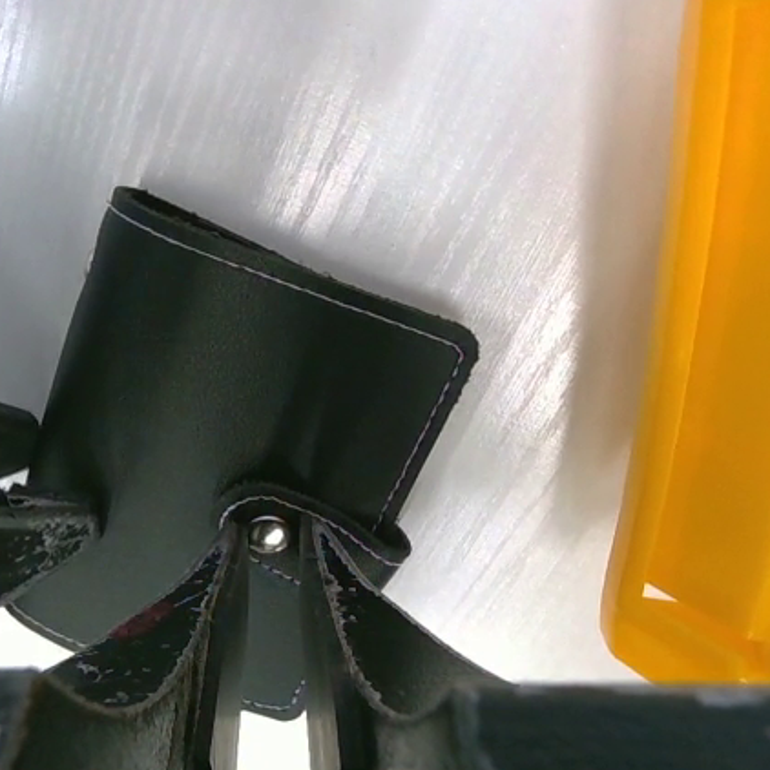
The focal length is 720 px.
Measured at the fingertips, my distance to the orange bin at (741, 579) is 8 cm.
